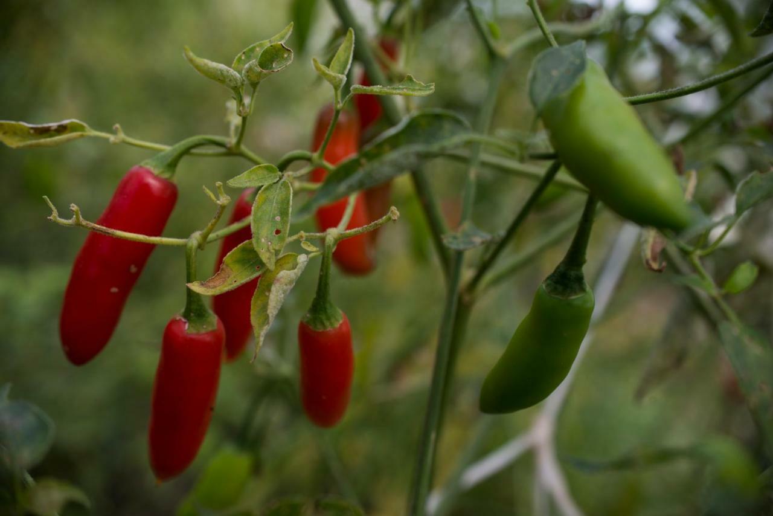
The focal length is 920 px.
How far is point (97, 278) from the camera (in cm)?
28.1
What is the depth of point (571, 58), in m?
0.214
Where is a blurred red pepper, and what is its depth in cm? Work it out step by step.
Pixel: (113, 262)
Edge pixels: (68, 358), (153, 173)
Apparent span = sqrt((153 - 68)^2 + (358 - 173)^2) = 204 px
True span ≈ 6.3 cm
Depth = focal length * true span / apparent span = 920 * 6.3 / 204 = 28.4 cm
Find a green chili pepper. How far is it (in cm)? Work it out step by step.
Pixel: (545, 334)
Edge pixels: (502, 413), (594, 199)
Apparent span = sqrt((594 - 502)^2 + (413 - 199)^2) = 233 px
True span ≈ 6.3 cm
Depth = focal length * true span / apparent span = 920 * 6.3 / 233 = 24.9 cm
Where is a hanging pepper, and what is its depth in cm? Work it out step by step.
Pixel: (325, 354)
Edge pixels: (325, 427), (328, 237)
Apparent span = sqrt((328 - 325)^2 + (427 - 237)^2) = 190 px
True span ≈ 5.9 cm
Depth = focal length * true span / apparent span = 920 * 5.9 / 190 = 28.6 cm
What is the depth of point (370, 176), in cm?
24.3
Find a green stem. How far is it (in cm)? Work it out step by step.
Pixel: (516, 224)
Edge pixels: (468, 291), (559, 161)
Apparent span = sqrt((559 - 468)^2 + (291 - 161)^2) = 159 px
True span ≈ 4.7 cm
Depth = focal length * true span / apparent span = 920 * 4.7 / 159 = 27.2 cm
